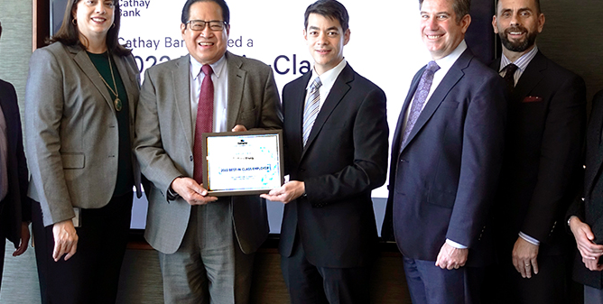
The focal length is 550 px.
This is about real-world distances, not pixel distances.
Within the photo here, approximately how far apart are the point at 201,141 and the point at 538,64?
1470 millimetres

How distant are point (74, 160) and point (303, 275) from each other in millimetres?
1086

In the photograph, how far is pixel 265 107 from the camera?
2.44m

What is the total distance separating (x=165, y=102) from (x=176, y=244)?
24.0 inches

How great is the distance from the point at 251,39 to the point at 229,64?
0.60 m

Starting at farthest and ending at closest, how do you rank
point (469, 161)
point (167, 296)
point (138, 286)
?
1. point (138, 286)
2. point (167, 296)
3. point (469, 161)

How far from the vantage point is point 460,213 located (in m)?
2.03

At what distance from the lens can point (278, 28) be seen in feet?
9.61

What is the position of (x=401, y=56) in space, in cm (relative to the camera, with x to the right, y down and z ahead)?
(52, -50, 289)

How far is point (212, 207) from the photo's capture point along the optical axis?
2.37 metres

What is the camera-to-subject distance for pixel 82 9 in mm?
2333

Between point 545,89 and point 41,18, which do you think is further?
point 41,18

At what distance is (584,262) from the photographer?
2149 mm

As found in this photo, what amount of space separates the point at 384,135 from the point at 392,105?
2.26ft

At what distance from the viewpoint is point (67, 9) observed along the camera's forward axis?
2359mm

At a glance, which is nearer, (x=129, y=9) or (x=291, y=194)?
(x=291, y=194)

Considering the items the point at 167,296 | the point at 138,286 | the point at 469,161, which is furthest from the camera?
the point at 138,286

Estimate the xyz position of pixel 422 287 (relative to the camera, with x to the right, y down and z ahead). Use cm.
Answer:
(49, 55, 225)

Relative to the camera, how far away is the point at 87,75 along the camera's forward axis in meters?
2.33

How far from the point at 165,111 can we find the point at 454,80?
1.19 metres

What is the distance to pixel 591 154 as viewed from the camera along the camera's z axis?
2.16 m

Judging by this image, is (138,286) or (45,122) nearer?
(45,122)

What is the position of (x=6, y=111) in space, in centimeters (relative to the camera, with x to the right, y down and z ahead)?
(-134, -18, 248)
